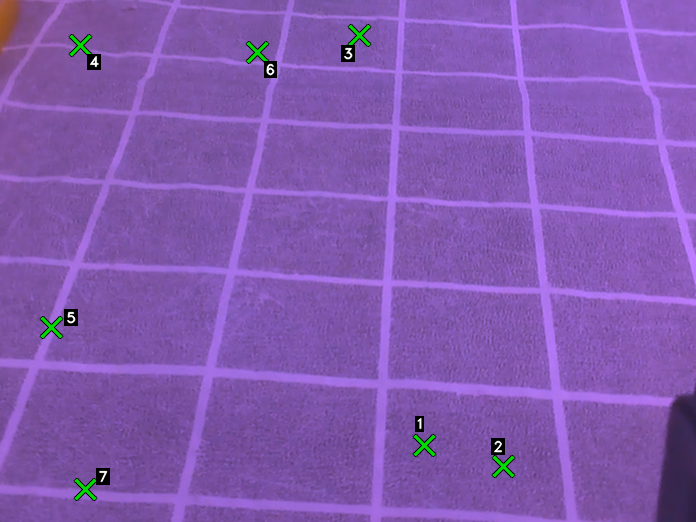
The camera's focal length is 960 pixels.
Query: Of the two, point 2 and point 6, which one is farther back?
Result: Point 6.
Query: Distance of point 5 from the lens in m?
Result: Approx. 0.232 m.
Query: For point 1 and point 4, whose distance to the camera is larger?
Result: Point 4.
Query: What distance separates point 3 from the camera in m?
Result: Approx. 0.327 m.
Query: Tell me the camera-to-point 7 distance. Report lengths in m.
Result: Approx. 0.200 m.
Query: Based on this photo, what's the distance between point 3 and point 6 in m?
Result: Approx. 0.036 m.
